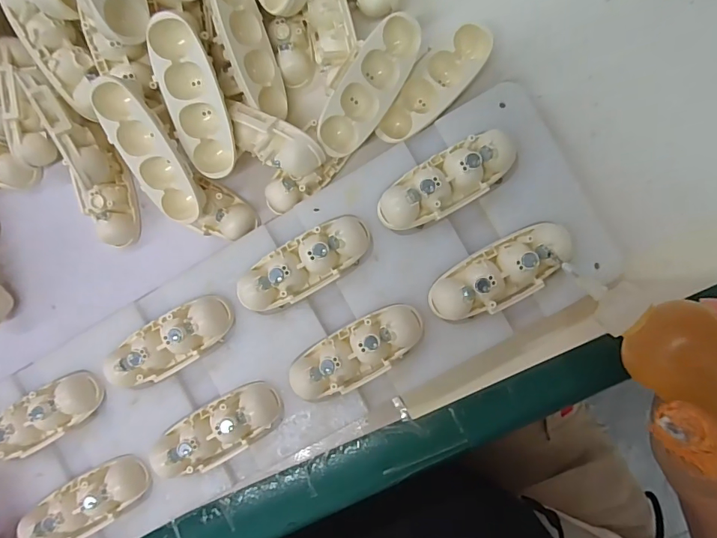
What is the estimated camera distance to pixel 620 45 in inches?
8.28

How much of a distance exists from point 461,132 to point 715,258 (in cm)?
13.0

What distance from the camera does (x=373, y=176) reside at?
0.204 metres

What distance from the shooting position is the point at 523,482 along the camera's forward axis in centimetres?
36.2

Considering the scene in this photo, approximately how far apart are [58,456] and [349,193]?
0.192 meters

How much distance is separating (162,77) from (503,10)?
15.9 centimetres

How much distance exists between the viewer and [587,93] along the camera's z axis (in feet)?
0.698

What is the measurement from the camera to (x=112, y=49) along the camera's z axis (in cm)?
19.2

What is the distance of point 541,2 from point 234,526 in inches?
11.85

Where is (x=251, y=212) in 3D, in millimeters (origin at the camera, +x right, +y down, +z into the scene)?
(-52, -27, 221)

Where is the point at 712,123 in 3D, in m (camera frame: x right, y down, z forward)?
(0.163, -0.067, 0.207)

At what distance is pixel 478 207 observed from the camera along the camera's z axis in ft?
0.660

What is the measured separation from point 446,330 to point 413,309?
18mm

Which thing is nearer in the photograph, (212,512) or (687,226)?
(687,226)

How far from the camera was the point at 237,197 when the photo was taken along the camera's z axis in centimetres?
23.0

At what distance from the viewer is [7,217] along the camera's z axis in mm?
246

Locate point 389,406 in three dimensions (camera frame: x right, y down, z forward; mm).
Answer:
(15, 68, 224)

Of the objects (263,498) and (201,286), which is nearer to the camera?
(201,286)

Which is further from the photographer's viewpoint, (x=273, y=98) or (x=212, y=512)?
(x=212, y=512)

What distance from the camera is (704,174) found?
20.8cm

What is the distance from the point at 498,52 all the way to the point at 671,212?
111 mm
